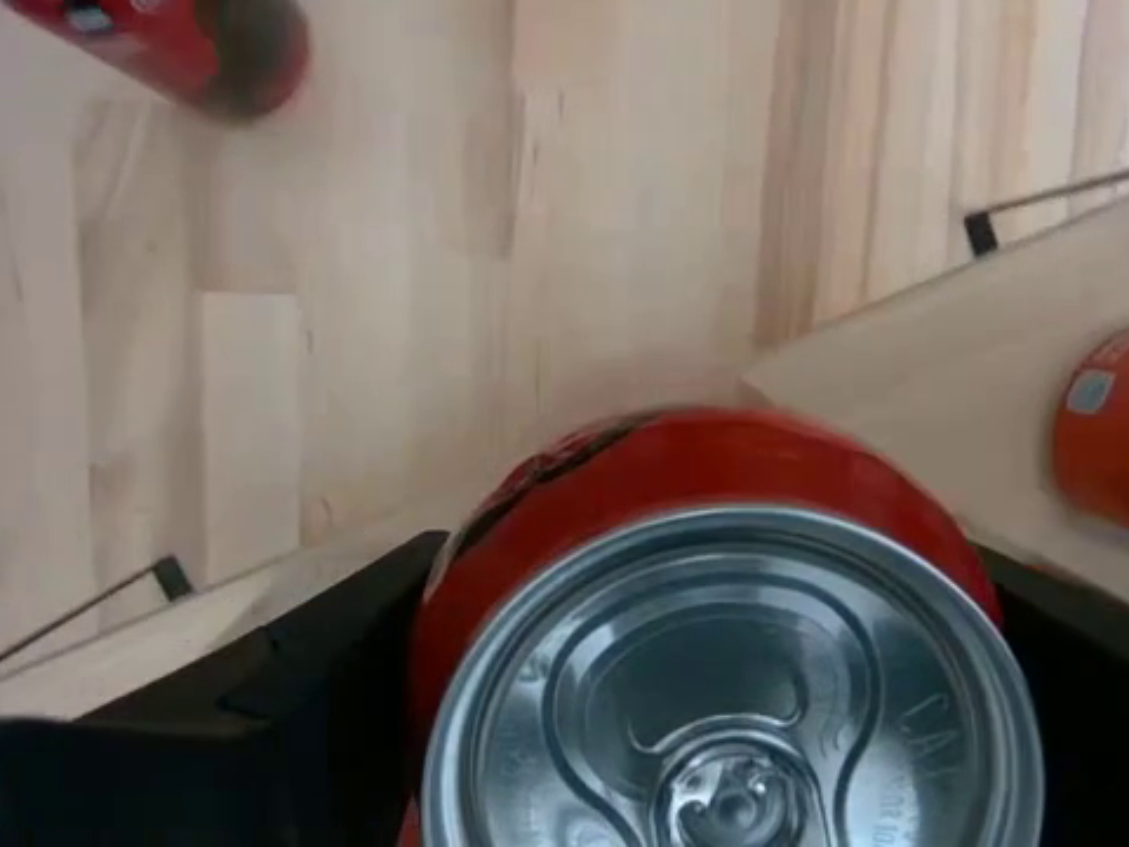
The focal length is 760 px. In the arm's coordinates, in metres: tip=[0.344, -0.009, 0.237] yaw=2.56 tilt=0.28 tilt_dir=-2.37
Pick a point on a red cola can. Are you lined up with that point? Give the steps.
Red cola can: pixel (217, 50)
Going straight down, the gripper lands at: (694, 558)
Error right in the image ≈ -0.138 m
Error up in the image ≈ 0.135 m
Image right, in the arm's axes = (cos(yaw), sin(yaw)) = (cos(2.56), sin(2.56)) = (-0.836, 0.549)
Image up, in the arm's axes = (-sin(yaw), cos(yaw)) = (-0.549, -0.836)
Move = error right × image right + error up × image up = -0.138 × (-0.836, 0.549) + 0.135 × (-0.549, -0.836) = (0.041, -0.189) m
Target = tip + move = (0.344, -0.009) + (0.041, -0.189) = (0.385, -0.198) m
Length of the move = √(0.041² + (-0.189)²) = 0.193 m
Lined up (within 0.02 m)? 0.193 ≥ 0.02, so no
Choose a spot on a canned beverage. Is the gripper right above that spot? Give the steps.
Canned beverage: pixel (713, 671)
Going straight down, the gripper lands at: (694, 558)
Error right in the image ≈ -0.003 m
Error up in the image ≈ -0.002 m
Image right, in the arm's axes = (cos(yaw), sin(yaw)) = (cos(2.56), sin(2.56)) = (-0.836, 0.549)
Image up, in the arm's axes = (-sin(yaw), cos(yaw)) = (-0.549, -0.836)
Move = error right × image right + error up × image up = -0.003 × (-0.836, 0.549) + (-0.002) × (-0.549, -0.836) = (0.004, 0.000) m
Target = tip + move = (0.344, -0.009) + (0.004, 0.000) = (0.348, -0.009) m
Length of the move = √(0.004² + 0.000²) = 0.004 m
Lined up (within 0.02 m)? 0.004 < 0.02, so yes
